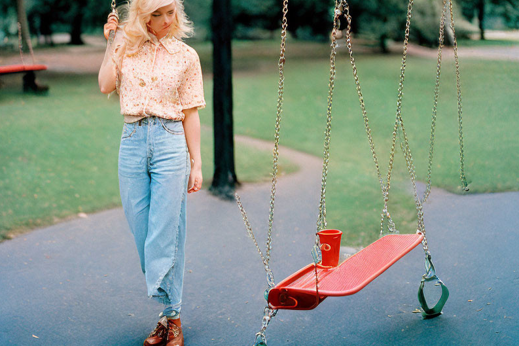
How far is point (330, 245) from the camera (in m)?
2.801
